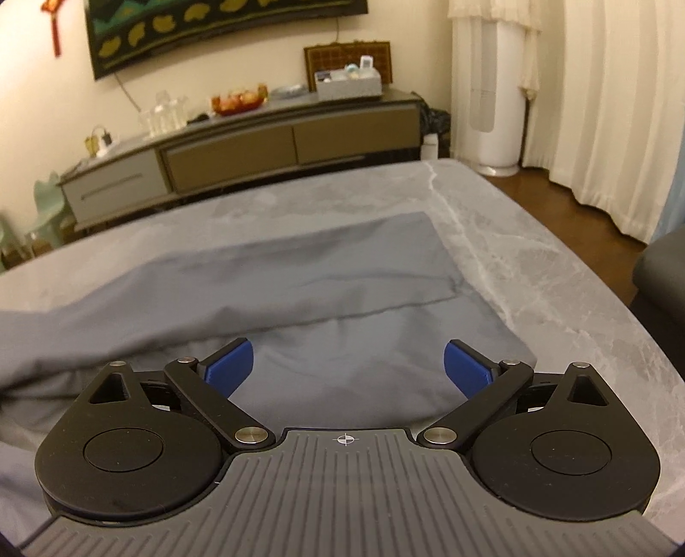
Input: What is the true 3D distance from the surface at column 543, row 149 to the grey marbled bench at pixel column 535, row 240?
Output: It comes to 164.1 cm.
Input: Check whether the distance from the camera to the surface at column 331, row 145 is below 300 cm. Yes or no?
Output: yes
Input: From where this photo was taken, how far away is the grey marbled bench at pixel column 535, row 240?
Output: The camera is 34.7 cm from the grey marbled bench at pixel column 535, row 240.
